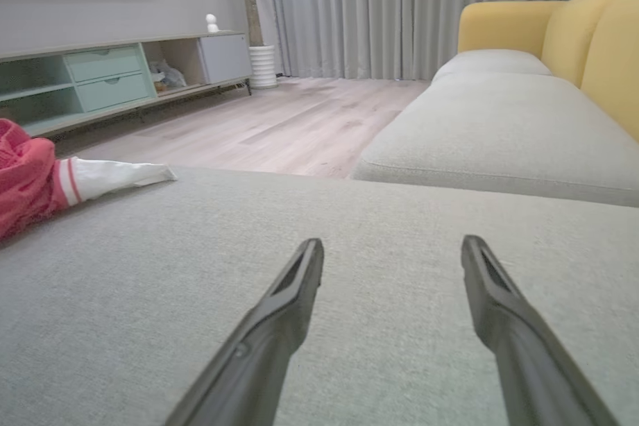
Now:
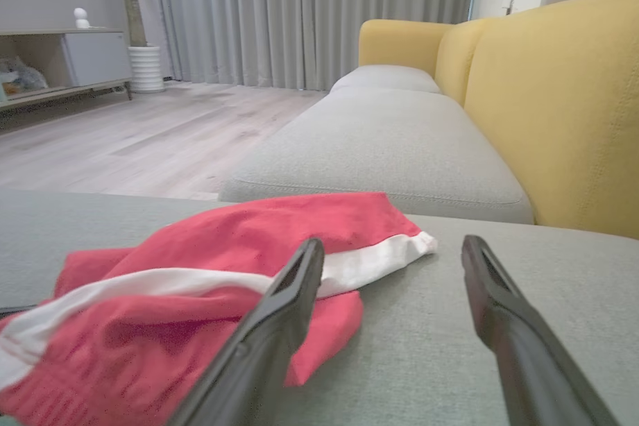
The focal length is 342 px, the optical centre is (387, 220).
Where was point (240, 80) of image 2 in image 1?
[341, 74]
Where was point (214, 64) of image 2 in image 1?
[319, 59]
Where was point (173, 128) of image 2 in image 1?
[287, 120]
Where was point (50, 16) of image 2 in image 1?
[186, 22]
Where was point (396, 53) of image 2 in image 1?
[498, 36]
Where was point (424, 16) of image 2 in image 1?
out of view
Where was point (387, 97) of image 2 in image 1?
[498, 81]
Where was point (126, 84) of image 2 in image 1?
[246, 81]
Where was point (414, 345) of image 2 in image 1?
[596, 316]
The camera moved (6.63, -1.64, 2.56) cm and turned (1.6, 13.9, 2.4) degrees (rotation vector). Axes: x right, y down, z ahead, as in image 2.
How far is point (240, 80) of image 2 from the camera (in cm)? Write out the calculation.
Match in image 1: (341, 74)
Lens distortion: small
With the camera's turn undone = (341, 74) rotated by (-1.6, -13.9, -2.4) degrees = (247, 80)
Parallax in x = 247 − 240 = 7 px, too small to triangulate
Estimated depth ≈ 343.6 cm
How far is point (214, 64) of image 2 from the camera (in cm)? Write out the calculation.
Match in image 1: (319, 59)
Lens distortion: small
With the camera's turn undone = (319, 59) rotated by (-1.6, -13.9, -2.4) degrees = (221, 62)
Parallax in x = 221 − 214 = 7 px, too small to triangulate
Estimated depth ≈ 336.6 cm
